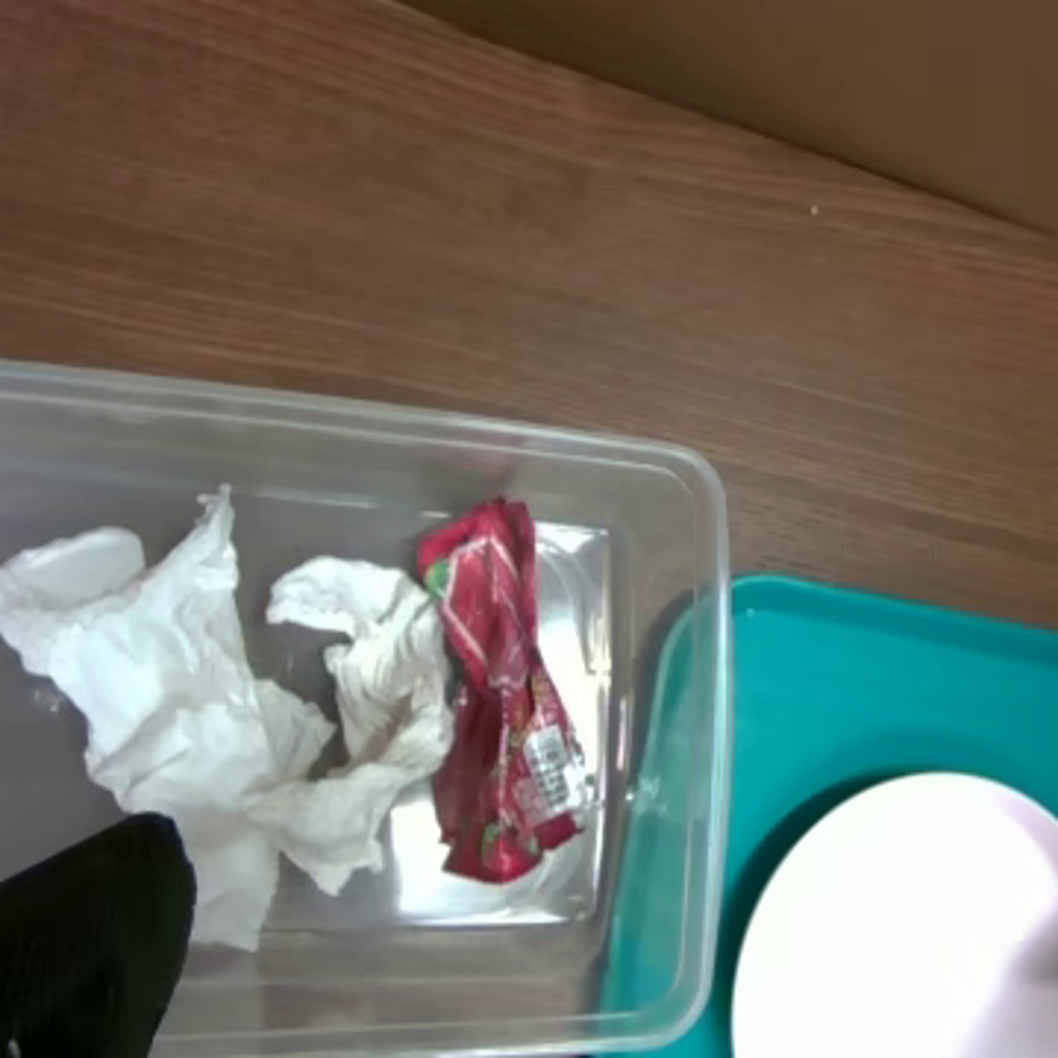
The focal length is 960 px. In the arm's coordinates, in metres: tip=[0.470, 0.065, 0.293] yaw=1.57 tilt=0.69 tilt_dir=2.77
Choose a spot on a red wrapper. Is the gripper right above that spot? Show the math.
Red wrapper: at (495, 692)
Spot straight below the gripper: (442, 747)
Gap right in the image ≈ 0.019 m
Gap up in the image ≈ 0.020 m
Image right, in the arm's axes = (cos(yaw), sin(yaw)) = (cos(1.57), sin(1.57)) = (0.001, 1.000)
Image up, in the arm's axes = (-sin(yaw), cos(yaw)) = (-1.000, 0.001)
Move = gap right · image right + gap up · image up = 0.019 · (0.001, 1.000) + 0.020 · (-1.000, 0.001) = (-0.020, 0.019) m
New position = tip + move = (0.470, 0.065) + (-0.020, 0.019) = (0.450, 0.084) m
Length of the move = √((-0.020)² + 0.019²) = 0.028 m
Lined up (within 0.02 m)? 0.028 ≥ 0.02, so no
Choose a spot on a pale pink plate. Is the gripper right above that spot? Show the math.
Pale pink plate: at (912, 927)
Spot straight below the gripper: (442, 747)
Gap right in the image ≈ 0.207 m
Gap up in the image ≈ -0.079 m
Image right, in the arm's axes = (cos(yaw), sin(yaw)) = (cos(1.57), sin(1.57)) = (0.001, 1.000)
Image up, in the arm's axes = (-sin(yaw), cos(yaw)) = (-1.000, 0.001)
Move = gap right · image right + gap up · image up = 0.207 · (0.001, 1.000) + (-0.079) · (-1.000, 0.001) = (0.079, 0.207) m
New position = tip + move = (0.470, 0.065) + (0.079, 0.207) = (0.549, 0.272) m
Length of the move = √(0.079² + 0.207²) = 0.222 m
Lined up (within 0.02 m)? 0.222 ≥ 0.02, so no
